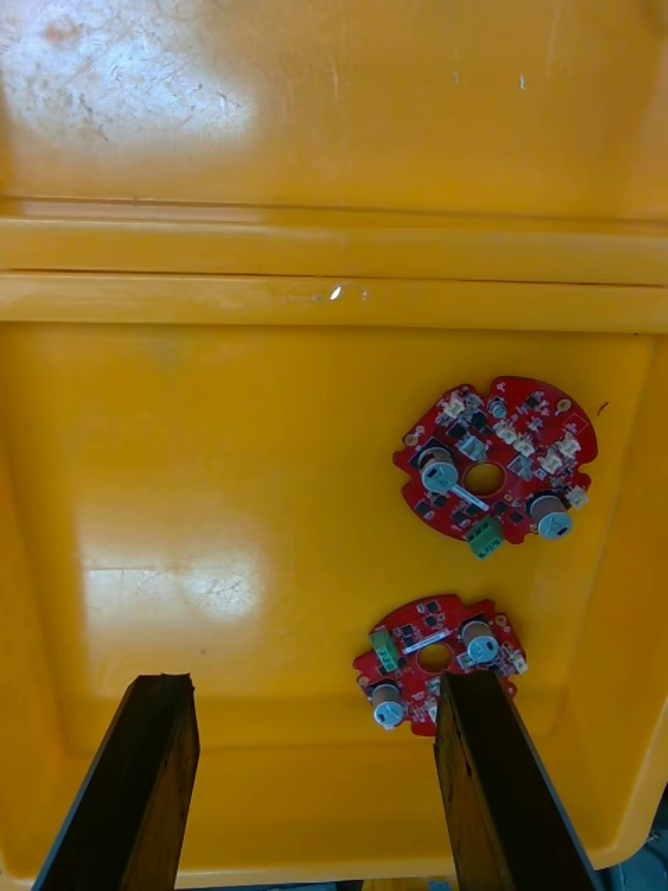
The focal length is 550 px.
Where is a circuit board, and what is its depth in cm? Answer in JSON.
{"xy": [400, 642], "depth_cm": 30.0}
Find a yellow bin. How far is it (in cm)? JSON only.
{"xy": [221, 295], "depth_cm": 16.9}
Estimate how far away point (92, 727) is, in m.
0.322
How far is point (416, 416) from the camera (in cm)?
25.4
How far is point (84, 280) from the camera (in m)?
0.166
